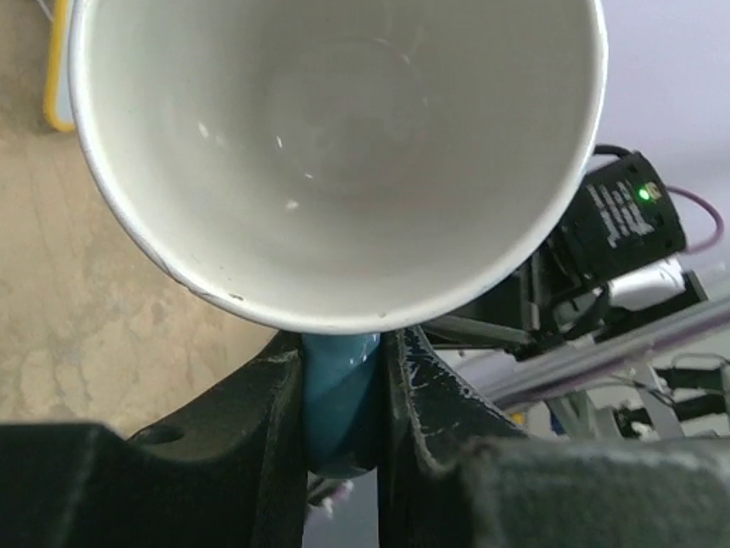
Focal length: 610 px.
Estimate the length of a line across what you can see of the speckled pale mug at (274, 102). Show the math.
Actual size: about 7.8 cm
Edge pixels: (72, 102), (600, 102)
Apparent size = 600 - 72 = 528 px
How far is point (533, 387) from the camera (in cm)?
78.8
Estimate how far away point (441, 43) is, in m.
0.12
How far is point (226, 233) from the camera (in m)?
0.10
